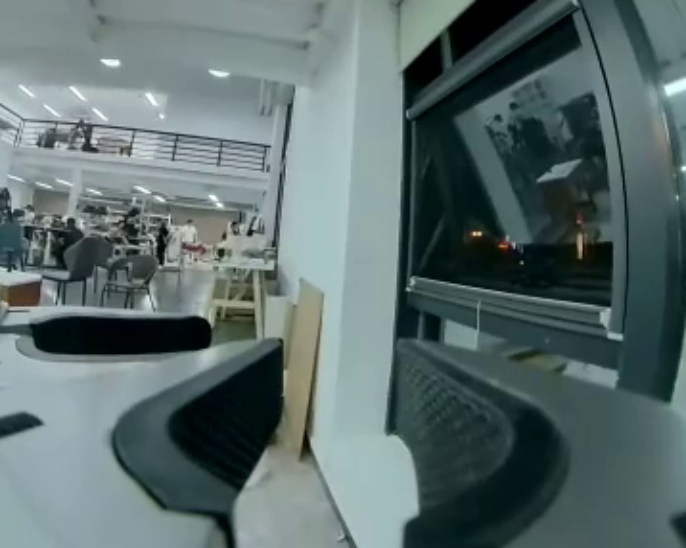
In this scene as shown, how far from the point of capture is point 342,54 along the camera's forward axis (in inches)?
50.23

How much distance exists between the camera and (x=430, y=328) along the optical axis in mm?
1266

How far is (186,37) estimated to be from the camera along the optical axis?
1.623 meters

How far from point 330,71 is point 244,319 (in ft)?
8.550

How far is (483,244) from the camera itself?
85.9cm

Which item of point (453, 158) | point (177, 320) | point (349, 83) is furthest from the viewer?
point (349, 83)

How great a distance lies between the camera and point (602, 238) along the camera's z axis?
492mm

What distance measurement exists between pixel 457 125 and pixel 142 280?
2959mm

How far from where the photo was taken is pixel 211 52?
172.8cm

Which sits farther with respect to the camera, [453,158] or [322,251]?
[322,251]

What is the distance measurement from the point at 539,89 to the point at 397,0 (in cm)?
102.4

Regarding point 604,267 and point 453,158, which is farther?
point 453,158

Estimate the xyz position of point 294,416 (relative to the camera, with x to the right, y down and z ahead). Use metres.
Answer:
(-0.288, 0.872, 1.721)

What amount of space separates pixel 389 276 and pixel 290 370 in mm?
1129

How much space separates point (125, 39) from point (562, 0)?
2.827 m

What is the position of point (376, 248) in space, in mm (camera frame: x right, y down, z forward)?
(137, -103, 1171)

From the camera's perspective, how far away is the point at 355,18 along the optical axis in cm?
106.2

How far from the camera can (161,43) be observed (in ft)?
5.209

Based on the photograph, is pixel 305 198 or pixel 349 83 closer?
pixel 349 83

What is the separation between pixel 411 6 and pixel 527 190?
1.053 m

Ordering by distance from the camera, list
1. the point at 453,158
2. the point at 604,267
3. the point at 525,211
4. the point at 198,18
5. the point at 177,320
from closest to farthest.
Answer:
the point at 177,320 < the point at 604,267 < the point at 525,211 < the point at 453,158 < the point at 198,18

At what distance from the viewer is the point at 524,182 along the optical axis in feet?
2.263

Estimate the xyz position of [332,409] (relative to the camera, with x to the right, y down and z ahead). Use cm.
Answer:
(-4.3, 58.0, 122.8)
